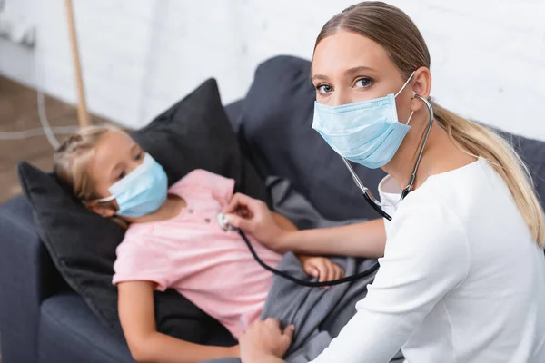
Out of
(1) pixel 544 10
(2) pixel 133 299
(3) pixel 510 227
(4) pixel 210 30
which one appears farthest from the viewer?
(4) pixel 210 30

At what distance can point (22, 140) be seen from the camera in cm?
305

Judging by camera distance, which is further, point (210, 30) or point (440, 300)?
point (210, 30)

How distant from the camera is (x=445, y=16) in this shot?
6.01 feet

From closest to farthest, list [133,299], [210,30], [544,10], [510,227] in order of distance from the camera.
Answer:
[510,227]
[133,299]
[544,10]
[210,30]

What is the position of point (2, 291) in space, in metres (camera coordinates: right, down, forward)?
(-0.69, 0.28, 1.66)

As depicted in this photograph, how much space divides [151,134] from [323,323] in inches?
27.3

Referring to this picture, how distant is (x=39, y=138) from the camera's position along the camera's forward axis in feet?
10.1

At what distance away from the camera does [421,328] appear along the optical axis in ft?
3.46

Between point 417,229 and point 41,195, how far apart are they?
0.93 meters

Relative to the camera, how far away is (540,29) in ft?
5.47

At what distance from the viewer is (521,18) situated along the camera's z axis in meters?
1.69

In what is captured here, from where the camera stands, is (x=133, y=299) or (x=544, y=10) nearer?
(x=133, y=299)

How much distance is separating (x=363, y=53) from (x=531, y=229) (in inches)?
15.6

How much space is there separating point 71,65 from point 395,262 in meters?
2.61

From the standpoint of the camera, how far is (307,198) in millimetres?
1806

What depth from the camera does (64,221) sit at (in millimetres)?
1475

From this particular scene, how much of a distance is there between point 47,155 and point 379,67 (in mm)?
2250

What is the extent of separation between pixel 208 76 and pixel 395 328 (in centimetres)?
187

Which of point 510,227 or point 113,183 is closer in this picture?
point 510,227

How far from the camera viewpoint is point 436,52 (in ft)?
6.21

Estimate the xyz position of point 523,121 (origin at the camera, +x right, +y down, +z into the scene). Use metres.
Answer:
(0.69, -0.17, 1.79)

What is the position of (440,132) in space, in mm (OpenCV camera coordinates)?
(282, -81, 1086)
